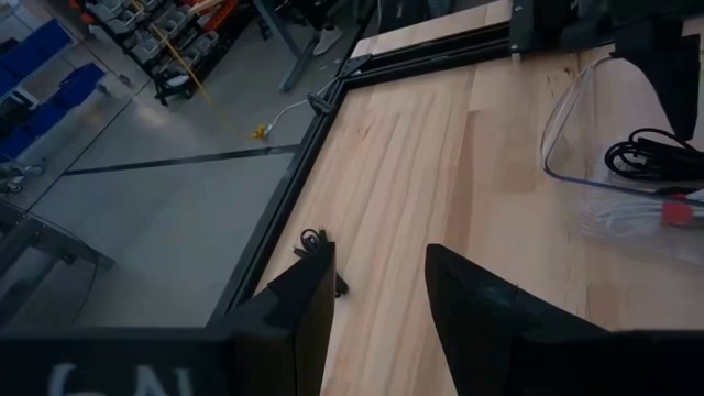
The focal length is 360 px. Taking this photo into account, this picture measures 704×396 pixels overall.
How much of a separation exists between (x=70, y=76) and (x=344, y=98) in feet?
14.237

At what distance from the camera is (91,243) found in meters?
2.588

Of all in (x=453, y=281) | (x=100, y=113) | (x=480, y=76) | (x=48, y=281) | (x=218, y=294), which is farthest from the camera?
(x=100, y=113)

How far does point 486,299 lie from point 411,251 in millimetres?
356

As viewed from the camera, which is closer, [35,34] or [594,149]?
[594,149]

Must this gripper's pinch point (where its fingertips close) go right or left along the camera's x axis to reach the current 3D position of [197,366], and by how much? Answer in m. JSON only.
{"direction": "left", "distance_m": 0.025}

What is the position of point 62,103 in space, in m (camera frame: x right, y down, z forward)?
(-3.036, -1.012, 3.659)

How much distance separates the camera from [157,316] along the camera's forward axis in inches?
71.44

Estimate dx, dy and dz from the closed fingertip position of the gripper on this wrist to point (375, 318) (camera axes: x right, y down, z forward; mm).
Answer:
(13, 109, 279)

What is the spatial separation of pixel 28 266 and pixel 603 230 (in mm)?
2870

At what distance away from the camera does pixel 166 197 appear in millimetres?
2557

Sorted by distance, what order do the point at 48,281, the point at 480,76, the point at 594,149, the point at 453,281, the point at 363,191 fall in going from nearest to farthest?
the point at 453,281, the point at 594,149, the point at 363,191, the point at 480,76, the point at 48,281

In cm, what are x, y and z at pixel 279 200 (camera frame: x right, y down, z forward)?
(-11.8, -0.1, 56.4)

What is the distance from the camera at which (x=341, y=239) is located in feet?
1.574

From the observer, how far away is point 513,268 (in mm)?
356

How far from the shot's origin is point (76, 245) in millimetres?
2100

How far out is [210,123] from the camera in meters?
3.046

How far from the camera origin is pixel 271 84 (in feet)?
9.899

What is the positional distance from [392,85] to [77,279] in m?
2.645

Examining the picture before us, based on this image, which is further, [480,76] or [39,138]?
[39,138]

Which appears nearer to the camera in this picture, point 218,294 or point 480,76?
point 480,76

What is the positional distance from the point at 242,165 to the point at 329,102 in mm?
1854

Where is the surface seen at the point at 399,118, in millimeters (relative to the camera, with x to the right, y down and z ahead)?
(74, -136, 583)

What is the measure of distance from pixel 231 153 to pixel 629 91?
247.7cm

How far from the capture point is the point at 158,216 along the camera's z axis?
2431mm

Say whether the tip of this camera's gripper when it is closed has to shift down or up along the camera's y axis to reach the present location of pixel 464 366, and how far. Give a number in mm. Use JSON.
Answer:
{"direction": "down", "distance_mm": 18}

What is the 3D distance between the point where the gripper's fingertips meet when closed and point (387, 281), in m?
0.311
